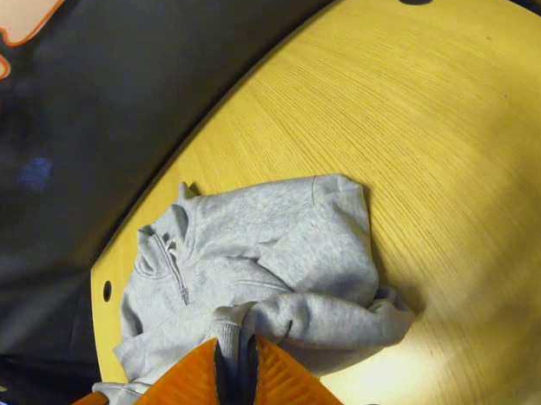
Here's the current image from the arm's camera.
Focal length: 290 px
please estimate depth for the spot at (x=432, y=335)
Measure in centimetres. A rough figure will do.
Around 16cm.

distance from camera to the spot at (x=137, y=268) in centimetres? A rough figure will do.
Around 41cm.

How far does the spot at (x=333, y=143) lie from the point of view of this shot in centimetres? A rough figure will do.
Around 29cm.

